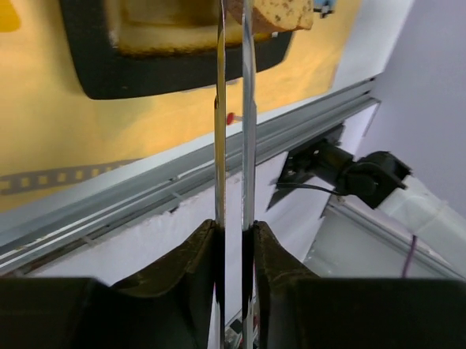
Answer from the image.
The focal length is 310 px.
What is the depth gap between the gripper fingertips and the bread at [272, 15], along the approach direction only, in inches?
3.5 inches along the approach axis.
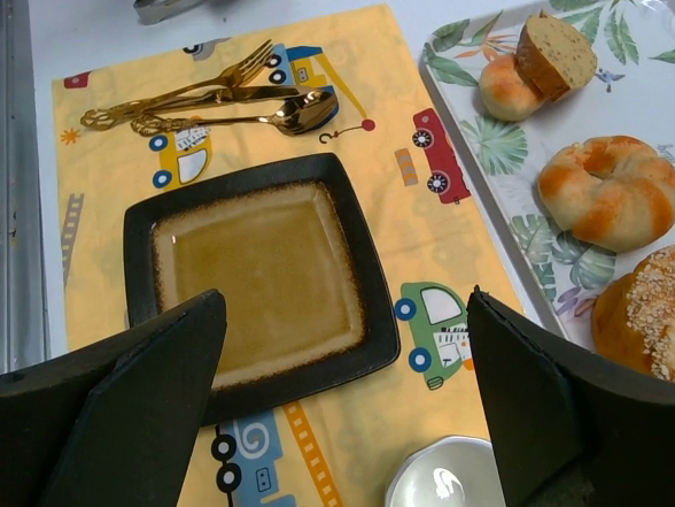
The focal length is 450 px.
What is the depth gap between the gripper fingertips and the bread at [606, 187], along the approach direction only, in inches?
7.3 inches along the approach axis.
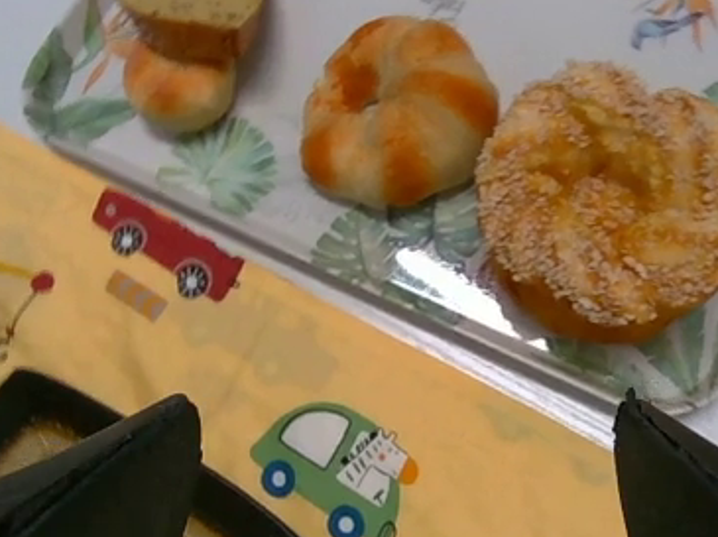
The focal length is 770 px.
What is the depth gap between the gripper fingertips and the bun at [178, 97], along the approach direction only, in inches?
11.2 inches along the approach axis.
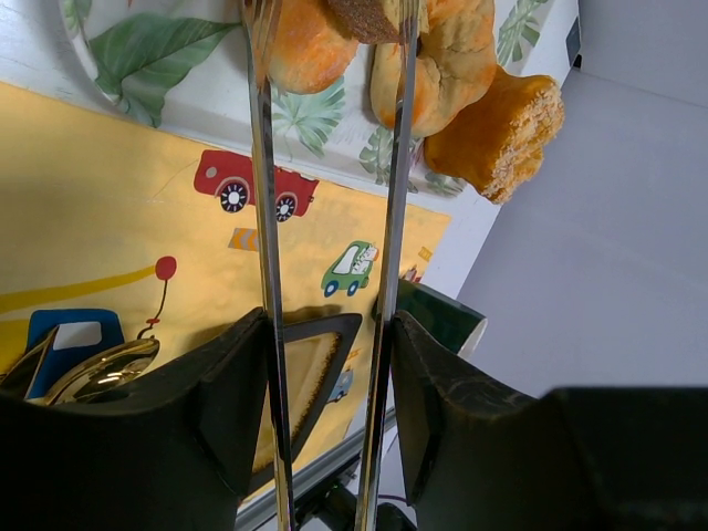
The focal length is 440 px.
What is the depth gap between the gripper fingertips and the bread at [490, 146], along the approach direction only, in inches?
8.6 inches along the approach axis.
